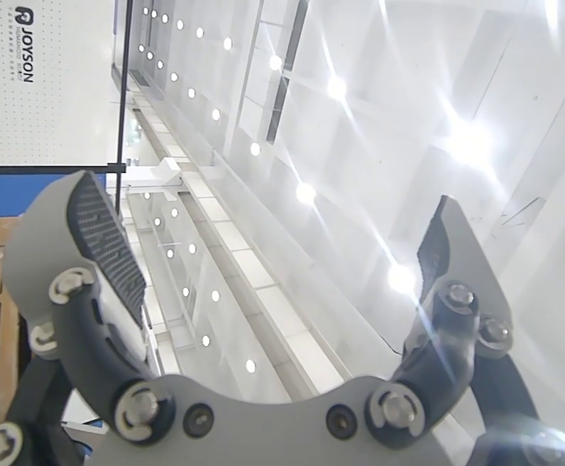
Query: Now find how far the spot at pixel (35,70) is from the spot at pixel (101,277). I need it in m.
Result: 2.35 metres.
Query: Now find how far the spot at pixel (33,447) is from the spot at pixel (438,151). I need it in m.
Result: 4.30 metres.
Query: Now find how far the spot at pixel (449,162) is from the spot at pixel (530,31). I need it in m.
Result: 1.45 metres.
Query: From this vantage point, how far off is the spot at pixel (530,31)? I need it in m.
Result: 2.86 metres.
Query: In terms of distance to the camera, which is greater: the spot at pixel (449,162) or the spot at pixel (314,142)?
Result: The spot at pixel (314,142).
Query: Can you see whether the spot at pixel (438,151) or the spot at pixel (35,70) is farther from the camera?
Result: The spot at pixel (438,151).
